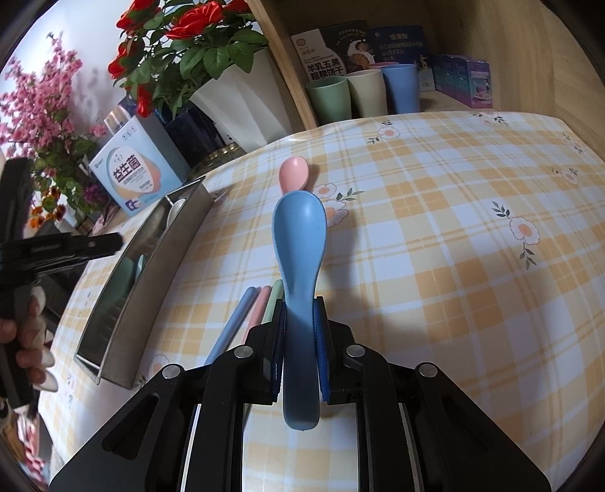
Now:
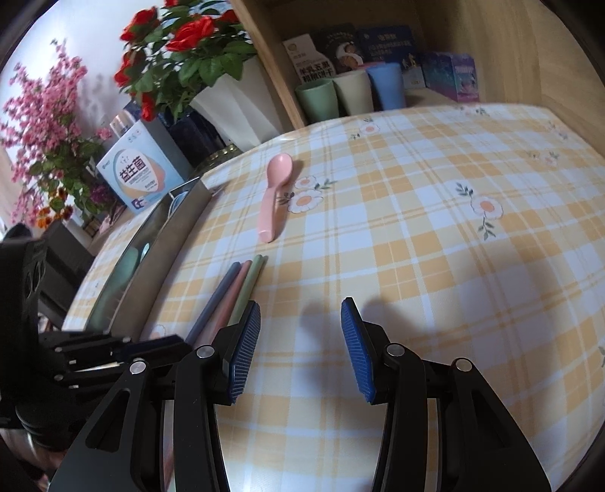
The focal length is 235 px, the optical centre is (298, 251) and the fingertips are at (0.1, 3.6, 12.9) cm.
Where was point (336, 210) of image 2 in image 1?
[367, 227]
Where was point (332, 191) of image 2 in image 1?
[358, 204]
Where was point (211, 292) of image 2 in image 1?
[223, 322]
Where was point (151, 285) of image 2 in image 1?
[148, 306]
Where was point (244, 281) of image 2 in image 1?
[264, 310]
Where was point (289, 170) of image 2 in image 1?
[306, 176]
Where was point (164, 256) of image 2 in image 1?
[163, 271]
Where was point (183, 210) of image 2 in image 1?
[184, 218]
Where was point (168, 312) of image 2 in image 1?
[170, 340]
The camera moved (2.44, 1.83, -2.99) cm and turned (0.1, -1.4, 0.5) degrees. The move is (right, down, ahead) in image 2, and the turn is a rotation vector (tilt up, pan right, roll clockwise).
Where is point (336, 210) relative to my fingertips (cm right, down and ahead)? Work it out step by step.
Same point in image 1: (367, 227)
Lens distortion: small
Without the rotation = (367, 227) rotated by (-0.1, 1.4, -0.5) degrees = (373, 227)
Parallax in x = 373 - 336 = 37 px
Pixels from centre = 373 - 298 = 75 px
Depth = (focal length * move right - pixels from centre * move ahead) / parallax = (235 * 2.44 - 75 * (-2.99)) / 37 = (573.4 - (-224.25)) / 37 = 797.65 / 37 = 21.6 cm
Right of the camera: about 3.6 cm
Down from the camera: about -3.9 cm
From the fingertips = (right, down, depth) - fingertips = (3.6, -3.9, 21.6) - (0.1, 3.6, 12.9) = (3.5, -7.5, 8.7) cm
Between the fingers? no
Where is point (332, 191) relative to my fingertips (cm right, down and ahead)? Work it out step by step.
Same point in image 1: (358, 204)
Lens distortion: small
Without the rotation = (358, 204) rotated by (-0.1, 1.4, -0.5) degrees = (364, 204)
Parallax in x = 364 - 332 = 32 px
Pixels from centre = 364 - 298 = 66 px
Depth = (focal length * move right - pixels from centre * move ahead) / parallax = (235 * 2.44 - 66 * (-2.99)) / 32 = (573.4 - (-197.34)) / 32 = 770.74 / 32 = 24.1 cm
Right of the camera: about 3.6 cm
Down from the camera: about -6.3 cm
From the fingertips = (right, down, depth) - fingertips = (3.6, -6.3, 24.1) - (0.1, 3.6, 12.9) = (3.5, -9.9, 11.2) cm
Between the fingers? no
